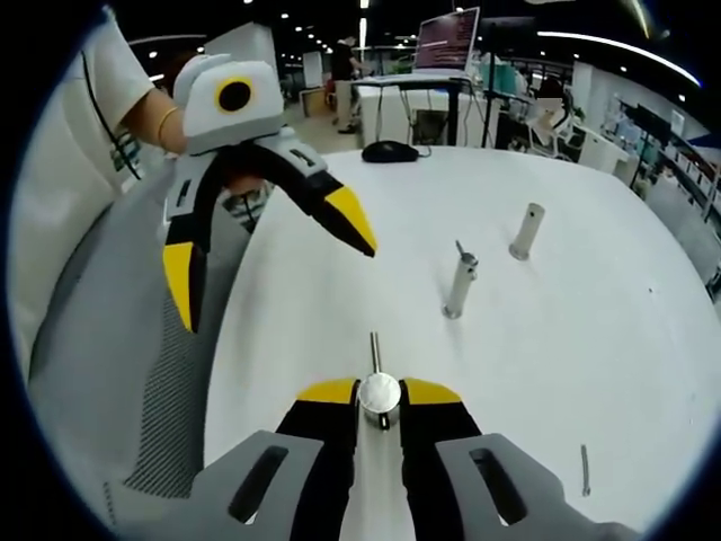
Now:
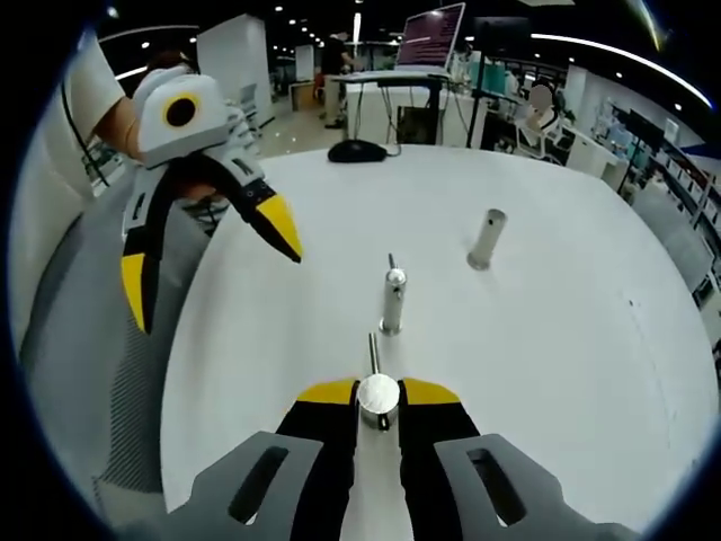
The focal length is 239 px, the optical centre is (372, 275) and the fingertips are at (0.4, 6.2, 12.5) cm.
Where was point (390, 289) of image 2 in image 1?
[463, 270]
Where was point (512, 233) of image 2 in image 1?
[544, 228]
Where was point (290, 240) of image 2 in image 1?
[363, 233]
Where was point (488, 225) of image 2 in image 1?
[529, 218]
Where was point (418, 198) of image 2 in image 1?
[456, 196]
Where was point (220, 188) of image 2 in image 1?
[274, 180]
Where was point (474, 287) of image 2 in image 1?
[517, 277]
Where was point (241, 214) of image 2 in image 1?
[301, 207]
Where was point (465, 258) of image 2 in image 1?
[507, 249]
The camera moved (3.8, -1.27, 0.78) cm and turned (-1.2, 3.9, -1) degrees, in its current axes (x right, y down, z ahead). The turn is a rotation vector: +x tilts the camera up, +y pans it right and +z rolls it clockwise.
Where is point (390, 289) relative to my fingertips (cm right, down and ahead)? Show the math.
In image 1: (463, 270)
Lens distortion: too large to triangulate
Depth by eye ~ 14.4 cm
Right of the camera = (x - centre x) * depth / focal length = (390 - 372) * 14.4 / 239 = 1.1 cm
Down from the camera = (y - centre y) * depth / focal length = (289 - 275) * 14.4 / 239 = 0.8 cm
Offset = (right, down, depth) - fingertips = (1.1, 0.8, 14.4) - (0.4, 6.2, 12.5) = (0.7, -5.4, 1.9) cm
Between the fingers? no
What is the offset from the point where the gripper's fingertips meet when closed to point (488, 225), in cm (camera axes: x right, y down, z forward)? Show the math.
In image 1: (529, 218)
Lens distortion: too large to triangulate
Depth by eye ~ 19.6 cm
Right of the camera ~ 10.6 cm
Down from the camera ~ -4.5 cm
Offset = (right, down, depth) - fingertips = (10.6, -4.5, 19.6) - (0.4, 6.2, 12.5) = (10.2, -10.7, 7.1) cm
Between the fingers? no
